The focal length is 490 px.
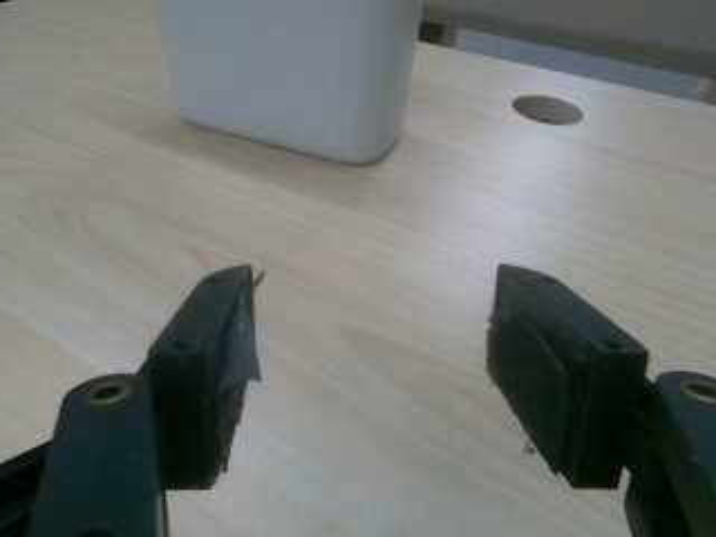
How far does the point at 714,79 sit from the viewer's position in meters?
1.317

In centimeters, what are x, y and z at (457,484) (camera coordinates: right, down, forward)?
(3.1, 6.8, 15.4)

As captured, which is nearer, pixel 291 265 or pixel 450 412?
pixel 450 412

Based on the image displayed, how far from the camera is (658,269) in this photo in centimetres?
23.4

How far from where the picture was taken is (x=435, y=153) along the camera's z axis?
0.301 meters

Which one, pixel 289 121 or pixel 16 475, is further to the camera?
pixel 289 121

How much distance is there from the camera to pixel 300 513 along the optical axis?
14.4 cm

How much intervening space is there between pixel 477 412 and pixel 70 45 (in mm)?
439

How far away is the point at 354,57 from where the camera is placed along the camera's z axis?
0.776ft

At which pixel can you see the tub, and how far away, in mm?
(289, 68), 253 mm

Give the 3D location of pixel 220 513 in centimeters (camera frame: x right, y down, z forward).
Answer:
(-4.1, 7.3, 14.2)

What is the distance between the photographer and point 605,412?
2.87 inches

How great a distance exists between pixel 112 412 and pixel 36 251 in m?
0.197

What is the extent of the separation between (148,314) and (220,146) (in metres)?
0.136

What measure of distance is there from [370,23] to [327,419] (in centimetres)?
17.7

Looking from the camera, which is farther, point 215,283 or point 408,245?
point 408,245

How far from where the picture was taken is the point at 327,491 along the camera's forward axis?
14.9 cm

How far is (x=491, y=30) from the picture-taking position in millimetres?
1483
